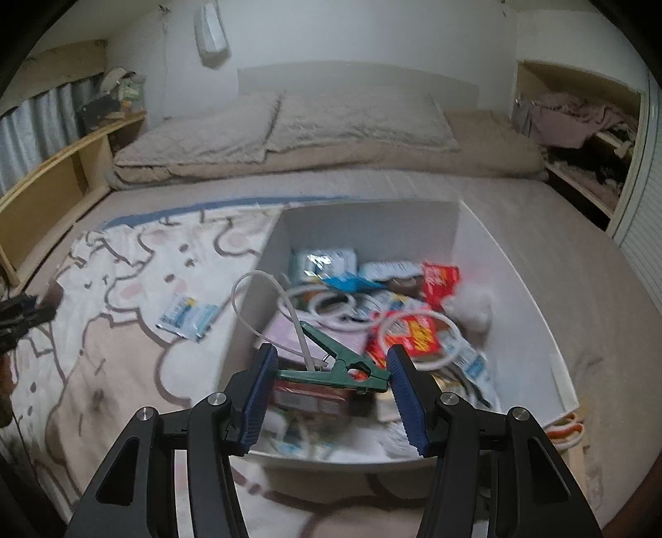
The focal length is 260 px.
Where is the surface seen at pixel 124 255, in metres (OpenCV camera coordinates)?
(-0.480, -0.066, 0.439)

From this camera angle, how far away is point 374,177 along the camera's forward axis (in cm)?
71.5

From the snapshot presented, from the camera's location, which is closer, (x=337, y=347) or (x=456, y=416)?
(x=456, y=416)

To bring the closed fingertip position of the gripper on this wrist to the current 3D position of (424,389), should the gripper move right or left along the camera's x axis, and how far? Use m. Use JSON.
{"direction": "right", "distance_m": 0.032}

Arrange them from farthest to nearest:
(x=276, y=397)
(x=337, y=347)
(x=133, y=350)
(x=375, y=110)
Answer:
(x=375, y=110)
(x=133, y=350)
(x=276, y=397)
(x=337, y=347)

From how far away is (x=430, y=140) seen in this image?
29.33 inches

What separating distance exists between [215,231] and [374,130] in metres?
0.626

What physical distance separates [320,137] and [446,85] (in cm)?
73.9

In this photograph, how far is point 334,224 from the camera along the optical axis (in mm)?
357

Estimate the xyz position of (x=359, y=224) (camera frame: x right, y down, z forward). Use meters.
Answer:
(0.038, -0.085, 0.354)

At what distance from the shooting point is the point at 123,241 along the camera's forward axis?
0.465 m

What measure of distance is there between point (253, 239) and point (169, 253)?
0.619 feet

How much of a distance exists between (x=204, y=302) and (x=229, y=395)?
0.315 meters

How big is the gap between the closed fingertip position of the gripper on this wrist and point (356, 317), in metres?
0.150

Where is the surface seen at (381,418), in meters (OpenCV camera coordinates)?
(0.041, 0.113, 0.192)

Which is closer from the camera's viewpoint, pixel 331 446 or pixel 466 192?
pixel 331 446

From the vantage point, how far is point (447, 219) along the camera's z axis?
1.099 feet

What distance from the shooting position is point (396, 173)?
2.453 feet

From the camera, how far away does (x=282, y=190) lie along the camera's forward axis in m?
0.658

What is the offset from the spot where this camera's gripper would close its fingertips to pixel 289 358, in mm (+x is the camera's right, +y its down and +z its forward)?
(-39, 27, 83)

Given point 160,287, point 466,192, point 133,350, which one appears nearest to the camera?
point 133,350

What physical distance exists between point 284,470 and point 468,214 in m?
0.369

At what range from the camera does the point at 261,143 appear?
75.3 cm

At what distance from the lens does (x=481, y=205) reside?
59.6cm

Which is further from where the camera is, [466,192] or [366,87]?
[366,87]

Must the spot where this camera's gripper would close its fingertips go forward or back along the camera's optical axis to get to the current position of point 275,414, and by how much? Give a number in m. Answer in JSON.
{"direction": "forward", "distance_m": 0.071}

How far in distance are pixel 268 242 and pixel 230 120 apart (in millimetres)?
797
